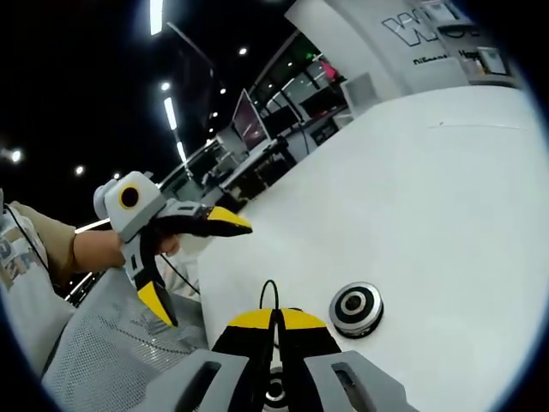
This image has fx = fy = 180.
What is the distance between the camera and point 141,296? Give it in m. 0.114
What's the distance from my viewpoint to point 284,230? Give it in m. 0.311
Range to point 295,188? Give it in m. 0.444
Judge whether point 352,247 lies more than 0.082 meters away from the camera. Answer yes or no. Yes.
Taking 1 meter as the threshold, is point 159,104 beyond it from the camera? Answer yes or no. Yes.
Depth to point 268,227, please. Give it in m. 0.356
